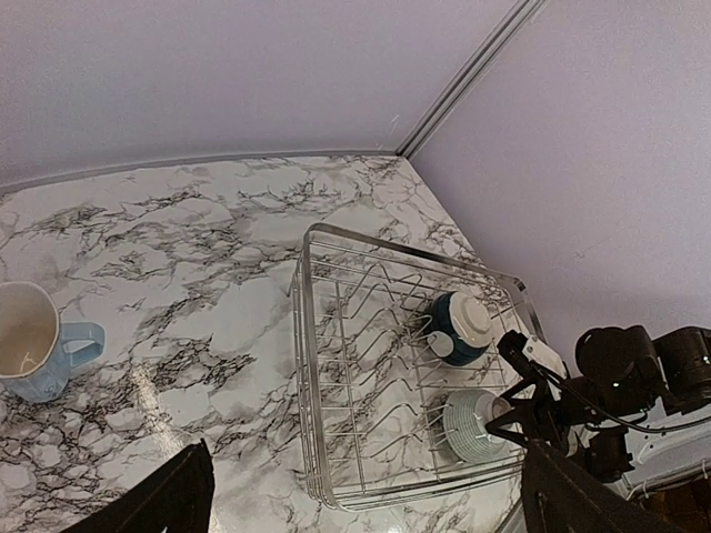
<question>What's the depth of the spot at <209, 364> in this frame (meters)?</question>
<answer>Approx. 0.382 meters.</answer>
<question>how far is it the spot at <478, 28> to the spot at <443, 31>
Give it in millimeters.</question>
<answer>Approx. 97 millimeters.</answer>
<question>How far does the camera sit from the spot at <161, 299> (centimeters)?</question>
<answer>Approx. 39.1 centimeters.</answer>
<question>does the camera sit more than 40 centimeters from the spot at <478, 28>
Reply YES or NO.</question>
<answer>YES.</answer>
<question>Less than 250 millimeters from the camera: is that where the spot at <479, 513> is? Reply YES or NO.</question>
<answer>NO.</answer>
